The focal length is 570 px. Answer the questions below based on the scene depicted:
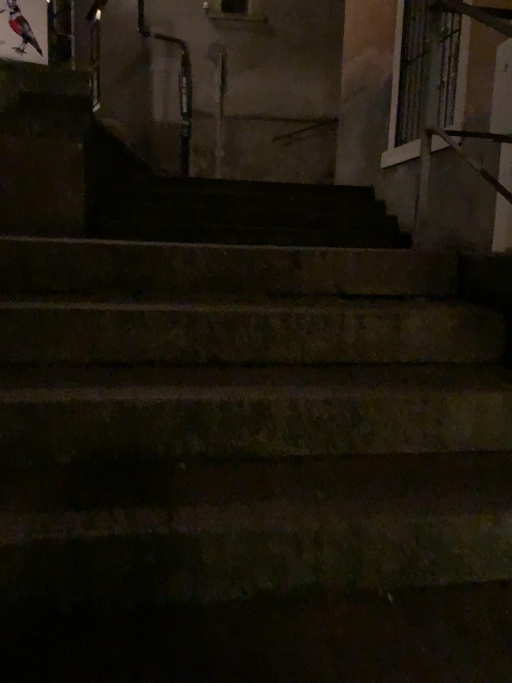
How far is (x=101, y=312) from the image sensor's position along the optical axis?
159 cm

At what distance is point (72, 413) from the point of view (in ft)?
4.34

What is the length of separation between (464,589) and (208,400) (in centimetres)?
71

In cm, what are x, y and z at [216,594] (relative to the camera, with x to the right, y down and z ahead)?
(-8, 51, 111)

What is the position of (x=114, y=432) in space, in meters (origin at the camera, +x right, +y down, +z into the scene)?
(-0.33, 0.23, 1.34)

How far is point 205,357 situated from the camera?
1.65 metres

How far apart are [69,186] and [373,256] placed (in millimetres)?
1948

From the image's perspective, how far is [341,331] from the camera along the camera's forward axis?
1.71 metres

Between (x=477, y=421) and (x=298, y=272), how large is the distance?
81 cm

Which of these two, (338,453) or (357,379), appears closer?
(338,453)

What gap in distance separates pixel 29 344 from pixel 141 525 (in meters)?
0.71

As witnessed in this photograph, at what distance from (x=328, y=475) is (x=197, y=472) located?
31 cm

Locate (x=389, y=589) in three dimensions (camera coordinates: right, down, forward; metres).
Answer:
(0.28, 0.54, 1.19)

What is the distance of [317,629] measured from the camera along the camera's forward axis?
1048 mm

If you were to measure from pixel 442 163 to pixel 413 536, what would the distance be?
143 inches

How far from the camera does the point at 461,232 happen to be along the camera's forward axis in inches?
156

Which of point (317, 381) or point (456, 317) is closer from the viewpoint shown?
point (317, 381)

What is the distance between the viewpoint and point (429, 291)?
6.74ft

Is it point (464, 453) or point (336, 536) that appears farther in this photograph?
point (464, 453)

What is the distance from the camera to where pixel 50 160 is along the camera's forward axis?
3.15 m

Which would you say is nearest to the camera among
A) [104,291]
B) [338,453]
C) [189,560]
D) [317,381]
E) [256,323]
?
[189,560]

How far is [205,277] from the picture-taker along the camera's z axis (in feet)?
6.35

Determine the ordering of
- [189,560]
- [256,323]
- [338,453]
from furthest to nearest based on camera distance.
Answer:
1. [256,323]
2. [338,453]
3. [189,560]
